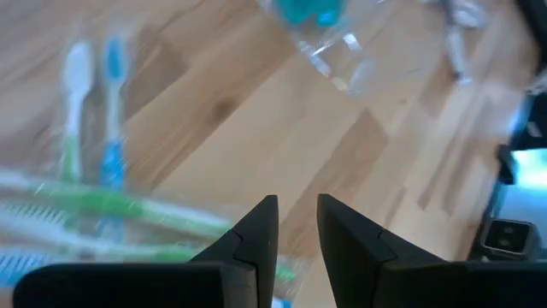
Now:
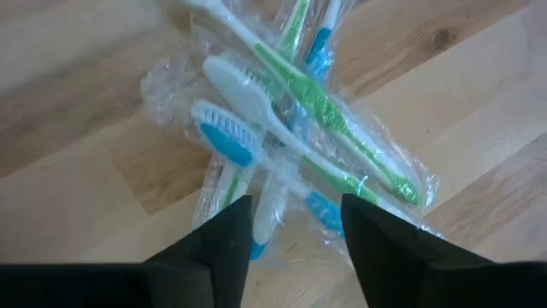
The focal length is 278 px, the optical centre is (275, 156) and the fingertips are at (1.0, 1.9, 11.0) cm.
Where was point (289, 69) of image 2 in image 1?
[75, 190]
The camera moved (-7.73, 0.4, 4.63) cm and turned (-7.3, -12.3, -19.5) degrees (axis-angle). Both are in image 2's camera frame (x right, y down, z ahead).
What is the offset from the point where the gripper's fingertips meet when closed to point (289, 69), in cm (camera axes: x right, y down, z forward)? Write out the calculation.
In image 1: (75, 190)
Lens distortion: small
With the camera's turn undone = (75, 190) rotated by (7.3, 12.3, 19.5) degrees = (158, 101)
Disparity in x = 158 − 289 = -131 px
Pixels from centre = 158 − 275 = -117 px
Depth = (focal length × move right − pixels from centre × move ahead) ÷ disparity = (278 × (-7.73) − (-117) × 4.63) ÷ (-131) = (-2148.94 − (-541.71)) ÷ (-131) = -1607.23 ÷ (-131) = 12.3 cm
Right of the camera = (x − centre x) × depth ÷ focal length = (289 − 275) × 12.3 ÷ 278 = 0.6 cm
Down from the camera = (y − centre y) × depth ÷ focal length = (69 − 156) × 12.3 ÷ 278 = -3.8 cm
From the fingertips = (right, down, depth) − fingertips = (0.6, -3.8, 12.3) − (1.0, 1.9, 11.0) = (-0.4, -5.7, 1.3) cm
Between the fingers? no
